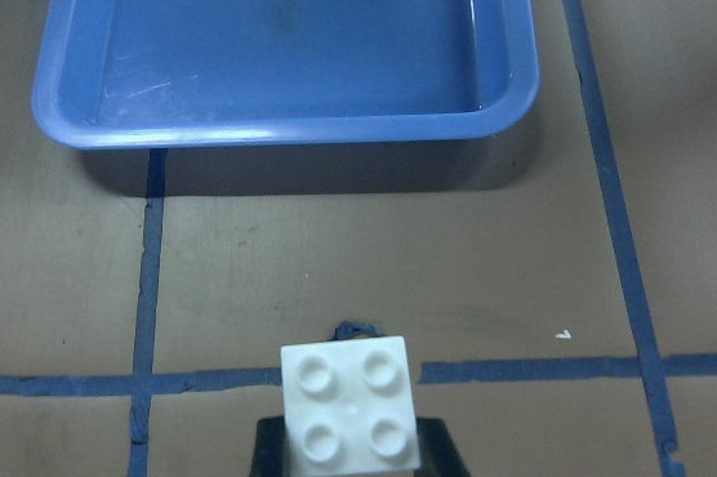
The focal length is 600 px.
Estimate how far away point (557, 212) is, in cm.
30.2
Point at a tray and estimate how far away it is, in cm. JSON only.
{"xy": [279, 35], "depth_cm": 35.6}
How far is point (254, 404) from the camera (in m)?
0.284
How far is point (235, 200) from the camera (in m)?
0.322
